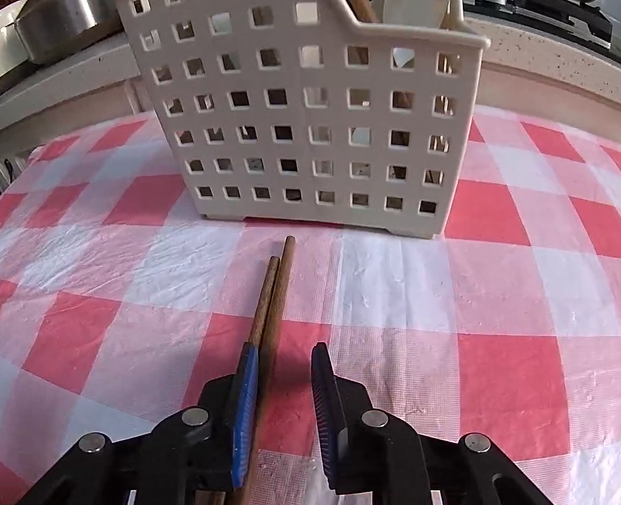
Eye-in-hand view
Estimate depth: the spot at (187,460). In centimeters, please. about 5.8 cm
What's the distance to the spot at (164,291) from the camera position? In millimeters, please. about 165 mm
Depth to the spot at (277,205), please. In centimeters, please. about 17.8 cm
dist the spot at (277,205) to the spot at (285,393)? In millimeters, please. about 97 mm
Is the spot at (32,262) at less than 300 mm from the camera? yes
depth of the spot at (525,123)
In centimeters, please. about 27.1 cm
